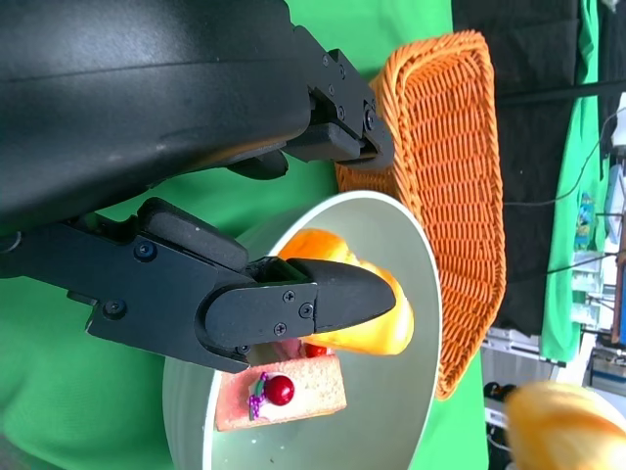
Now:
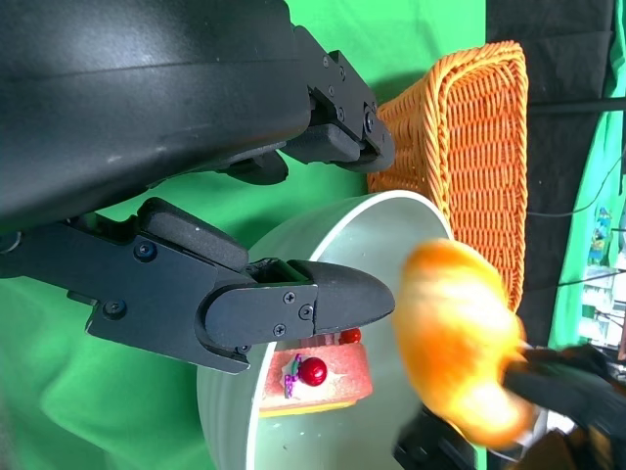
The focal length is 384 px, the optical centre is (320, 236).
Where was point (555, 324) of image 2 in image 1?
[547, 312]
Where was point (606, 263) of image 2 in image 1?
[594, 248]
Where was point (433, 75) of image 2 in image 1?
[389, 66]
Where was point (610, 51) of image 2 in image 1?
[579, 38]
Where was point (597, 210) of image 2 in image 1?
[579, 195]
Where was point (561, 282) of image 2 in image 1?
[550, 270]
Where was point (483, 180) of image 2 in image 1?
[457, 173]
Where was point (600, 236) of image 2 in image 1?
[584, 221]
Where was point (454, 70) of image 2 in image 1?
[411, 60]
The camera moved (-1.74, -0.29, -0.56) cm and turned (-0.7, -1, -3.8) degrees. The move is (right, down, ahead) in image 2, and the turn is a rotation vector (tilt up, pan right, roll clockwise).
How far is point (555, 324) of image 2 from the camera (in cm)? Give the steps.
Match in image 1: (547, 312)
Lens distortion: small
Without the rotation = (547, 312) rotated by (0.7, 1, 3.8) degrees = (550, 323)
Shift in x = 550 − 555 = -5 px, too small to triangulate
Depth by eye ≈ 94.0 cm
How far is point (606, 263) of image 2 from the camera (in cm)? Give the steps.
Match in image 1: (594, 248)
Lens distortion: small
Without the rotation = (594, 248) rotated by (0.7, 1, 3.8) degrees = (603, 262)
Shift in x = 603 − 606 = -3 px, too small to triangulate
Depth by eye ≈ 92.3 cm
